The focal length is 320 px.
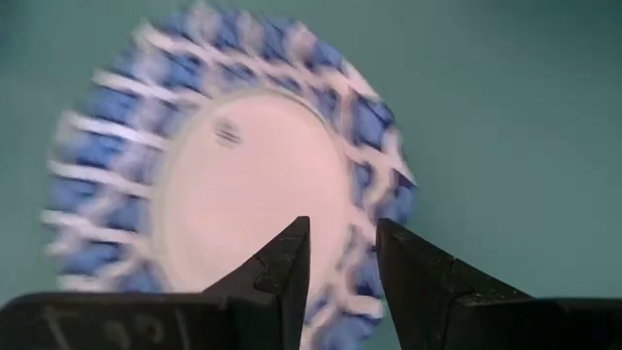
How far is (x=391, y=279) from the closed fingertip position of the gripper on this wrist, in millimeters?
26

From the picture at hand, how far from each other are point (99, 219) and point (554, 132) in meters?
0.24

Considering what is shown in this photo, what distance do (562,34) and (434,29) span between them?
0.06 m

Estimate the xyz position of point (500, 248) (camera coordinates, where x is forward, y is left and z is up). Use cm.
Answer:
(14.5, -8.5, -3.3)

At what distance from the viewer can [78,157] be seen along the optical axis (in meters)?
0.18

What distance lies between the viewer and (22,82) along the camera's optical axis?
270 millimetres

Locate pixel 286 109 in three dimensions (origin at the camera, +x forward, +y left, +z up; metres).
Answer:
(0.178, 0.016, 0.038)

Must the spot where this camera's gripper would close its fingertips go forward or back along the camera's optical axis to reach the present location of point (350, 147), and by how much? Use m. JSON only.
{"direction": "forward", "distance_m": 0.026}

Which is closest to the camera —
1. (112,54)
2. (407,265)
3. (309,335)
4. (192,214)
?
(407,265)

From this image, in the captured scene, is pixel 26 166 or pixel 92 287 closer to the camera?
pixel 92 287

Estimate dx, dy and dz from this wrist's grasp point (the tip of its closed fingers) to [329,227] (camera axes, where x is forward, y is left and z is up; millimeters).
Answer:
(51, 3, -7)

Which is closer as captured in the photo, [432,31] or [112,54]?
[432,31]

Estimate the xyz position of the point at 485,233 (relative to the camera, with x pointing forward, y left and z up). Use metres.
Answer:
(0.148, -0.080, -0.027)

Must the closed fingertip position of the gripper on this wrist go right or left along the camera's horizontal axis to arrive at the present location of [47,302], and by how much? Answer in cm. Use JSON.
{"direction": "left", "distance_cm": 4.1}

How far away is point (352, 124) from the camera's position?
0.434 ft

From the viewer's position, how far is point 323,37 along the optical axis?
188 mm

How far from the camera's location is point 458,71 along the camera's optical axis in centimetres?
16.1

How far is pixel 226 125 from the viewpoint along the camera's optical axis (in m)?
0.20

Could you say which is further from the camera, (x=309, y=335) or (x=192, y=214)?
(x=192, y=214)

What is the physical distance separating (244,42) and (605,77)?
16.6cm

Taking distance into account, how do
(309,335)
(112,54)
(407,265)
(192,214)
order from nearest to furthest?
(407,265)
(309,335)
(192,214)
(112,54)

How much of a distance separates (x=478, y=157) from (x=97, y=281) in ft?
0.69

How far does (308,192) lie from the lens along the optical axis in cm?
16.8

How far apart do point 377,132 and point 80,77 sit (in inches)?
9.94

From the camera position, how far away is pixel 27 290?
245mm

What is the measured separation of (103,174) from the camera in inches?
7.26

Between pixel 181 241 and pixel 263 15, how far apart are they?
0.498ft
